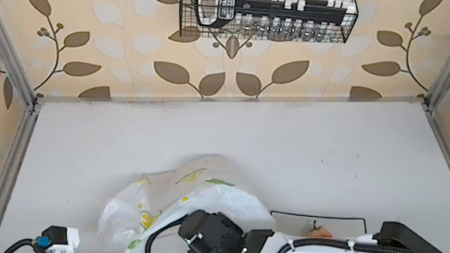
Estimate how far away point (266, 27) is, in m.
0.901
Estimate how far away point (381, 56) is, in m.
1.136
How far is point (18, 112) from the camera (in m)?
1.258
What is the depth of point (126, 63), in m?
1.171
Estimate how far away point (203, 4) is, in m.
0.879
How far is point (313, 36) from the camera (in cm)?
90.8
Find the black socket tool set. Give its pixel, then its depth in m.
(218, 4), 0.863 m
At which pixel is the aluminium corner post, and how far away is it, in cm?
(449, 74), 117.2 cm
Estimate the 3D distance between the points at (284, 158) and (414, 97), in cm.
47.4
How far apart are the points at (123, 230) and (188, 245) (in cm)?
16.6
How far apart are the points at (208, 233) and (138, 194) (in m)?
0.245
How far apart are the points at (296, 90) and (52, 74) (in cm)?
70.8
